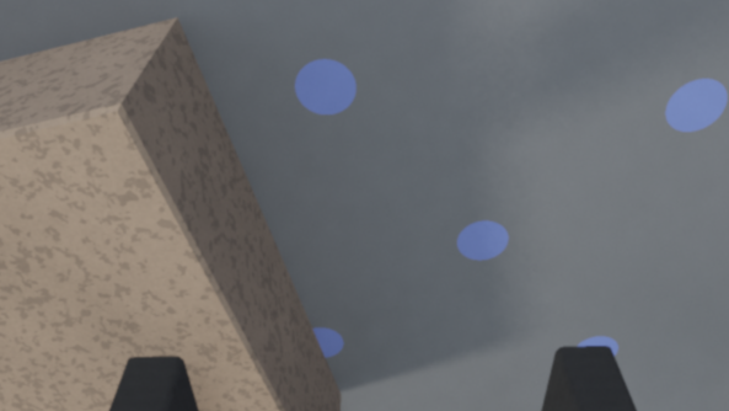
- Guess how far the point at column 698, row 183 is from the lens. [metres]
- Approx. 0.148 metres
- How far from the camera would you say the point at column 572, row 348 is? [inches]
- Approx. 4.2 inches
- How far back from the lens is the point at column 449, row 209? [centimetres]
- Approx. 15.2 centimetres
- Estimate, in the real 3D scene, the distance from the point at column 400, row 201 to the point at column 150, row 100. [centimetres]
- Approx. 6.6 centimetres
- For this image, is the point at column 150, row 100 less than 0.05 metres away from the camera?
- Nope
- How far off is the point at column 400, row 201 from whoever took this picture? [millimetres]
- Approx. 151 millimetres
